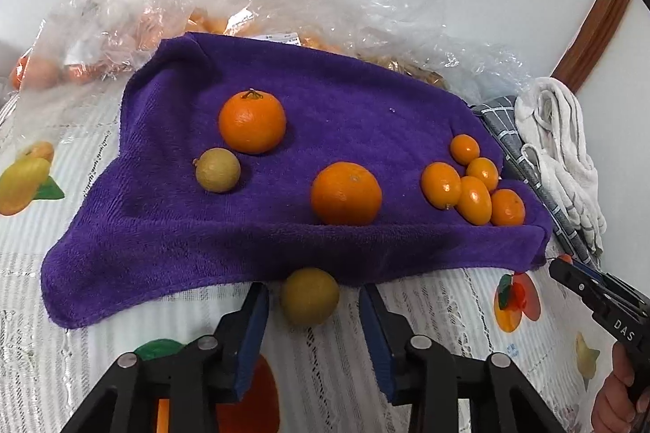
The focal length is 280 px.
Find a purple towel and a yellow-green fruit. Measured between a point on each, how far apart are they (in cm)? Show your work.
Purple towel: at (174, 223), depth: about 9.5 cm
Yellow-green fruit: at (309, 296), depth: about 11.1 cm
Offset across the image: about 5.9 cm
Depth offset = 11.1 - 9.5 = 1.6 cm
Total distance = sqrt(offset across the image^2 + depth offset^2) = sqrt(5.9^2 + 1.6^2) = 6.1 cm
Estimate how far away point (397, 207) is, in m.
0.184
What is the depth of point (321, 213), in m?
0.146
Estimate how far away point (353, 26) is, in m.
0.258
